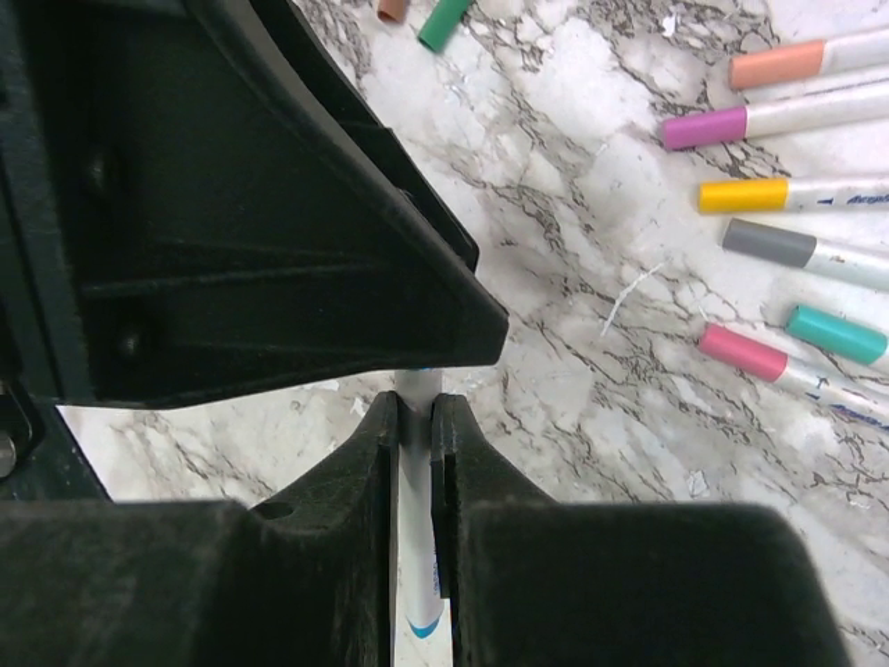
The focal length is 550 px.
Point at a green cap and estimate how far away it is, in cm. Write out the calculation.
Pixel: (859, 343)
Endpoints: (831, 350), (842, 319)
Span in the image = sqrt((842 - 831)^2 + (350 - 319)^2) = 33 px
Real span: about 1.2 cm
Depth = focal length * real span / span in the image = 550 * 1.2 / 33 = 20.0 cm
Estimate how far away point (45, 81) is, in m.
0.066
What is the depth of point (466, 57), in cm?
26.1
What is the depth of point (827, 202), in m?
0.202
